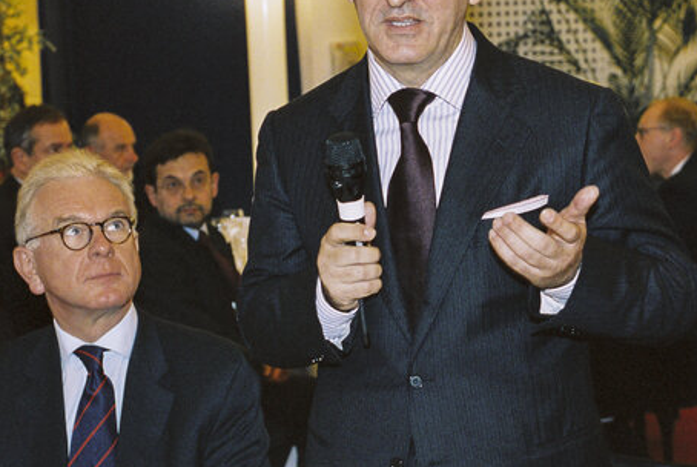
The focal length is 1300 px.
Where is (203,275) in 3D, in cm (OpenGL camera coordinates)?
(-49, -14, -441)

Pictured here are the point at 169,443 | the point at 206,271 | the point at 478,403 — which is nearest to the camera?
the point at 478,403

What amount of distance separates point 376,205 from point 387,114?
0.49 ft

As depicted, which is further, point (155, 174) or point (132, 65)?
point (132, 65)

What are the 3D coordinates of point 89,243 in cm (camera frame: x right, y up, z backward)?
(-50, -2, -252)

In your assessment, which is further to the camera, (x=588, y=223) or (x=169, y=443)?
(x=169, y=443)

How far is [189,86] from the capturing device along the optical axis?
7.29 m

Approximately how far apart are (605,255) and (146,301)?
106 inches

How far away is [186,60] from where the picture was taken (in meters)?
7.26

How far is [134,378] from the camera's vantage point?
2.41 meters

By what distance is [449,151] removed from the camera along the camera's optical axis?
1.91 m

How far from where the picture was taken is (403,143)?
75.1 inches

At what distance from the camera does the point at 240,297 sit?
2036mm

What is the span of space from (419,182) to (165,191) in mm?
2918

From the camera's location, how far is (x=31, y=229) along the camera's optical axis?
2.57 m

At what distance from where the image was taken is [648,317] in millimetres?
1787

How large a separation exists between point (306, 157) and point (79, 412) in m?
0.78

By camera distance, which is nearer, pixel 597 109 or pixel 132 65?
pixel 597 109

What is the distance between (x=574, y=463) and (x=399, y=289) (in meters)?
0.36

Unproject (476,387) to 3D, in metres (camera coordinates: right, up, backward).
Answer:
(0.18, -0.22, -1.83)

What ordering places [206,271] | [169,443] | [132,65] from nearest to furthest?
[169,443]
[206,271]
[132,65]

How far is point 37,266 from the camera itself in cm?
256

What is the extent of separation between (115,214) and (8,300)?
2182 millimetres
